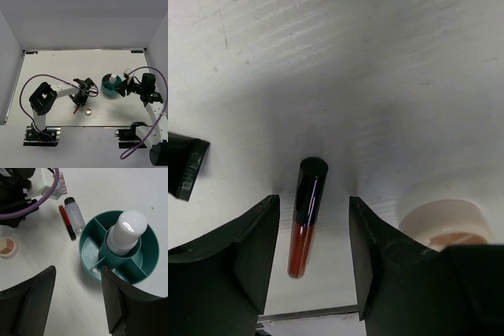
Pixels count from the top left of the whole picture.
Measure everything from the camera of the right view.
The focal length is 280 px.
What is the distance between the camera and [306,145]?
126mm

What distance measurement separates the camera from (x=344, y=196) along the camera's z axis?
150mm

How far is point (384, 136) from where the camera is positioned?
0.124 metres

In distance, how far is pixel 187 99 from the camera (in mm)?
110

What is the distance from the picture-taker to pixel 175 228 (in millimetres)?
170

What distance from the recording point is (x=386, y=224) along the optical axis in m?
0.102

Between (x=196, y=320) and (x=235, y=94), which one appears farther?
(x=235, y=94)

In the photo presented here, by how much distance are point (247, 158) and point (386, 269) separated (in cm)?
9.2

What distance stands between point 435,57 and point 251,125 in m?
0.078

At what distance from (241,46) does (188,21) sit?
1.8 cm

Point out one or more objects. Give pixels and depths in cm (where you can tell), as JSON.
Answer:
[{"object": "thin clear tube", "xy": [306, 224]}, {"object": "small round pinkish compact", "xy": [446, 220], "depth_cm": 14.7}]

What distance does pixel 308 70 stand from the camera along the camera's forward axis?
10.3 cm

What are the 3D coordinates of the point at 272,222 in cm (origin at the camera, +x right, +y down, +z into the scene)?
(-3.1, 2.6, 13.2)

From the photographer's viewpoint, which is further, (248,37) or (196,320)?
(248,37)

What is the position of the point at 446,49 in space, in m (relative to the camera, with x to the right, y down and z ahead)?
(0.039, -0.042, 0.098)

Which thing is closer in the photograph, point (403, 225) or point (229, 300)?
point (229, 300)

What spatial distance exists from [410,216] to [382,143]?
0.183 feet

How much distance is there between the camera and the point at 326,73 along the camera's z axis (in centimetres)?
10.4
